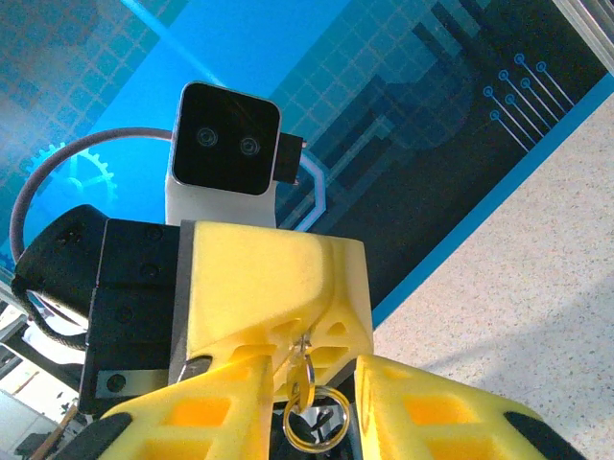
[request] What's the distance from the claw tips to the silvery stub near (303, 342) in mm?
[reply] I'd put it at 10 mm.
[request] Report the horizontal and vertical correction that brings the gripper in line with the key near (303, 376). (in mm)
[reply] Translate 3 mm left and 4 mm down.
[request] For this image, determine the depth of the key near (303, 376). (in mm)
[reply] Somewhere near 97 mm.
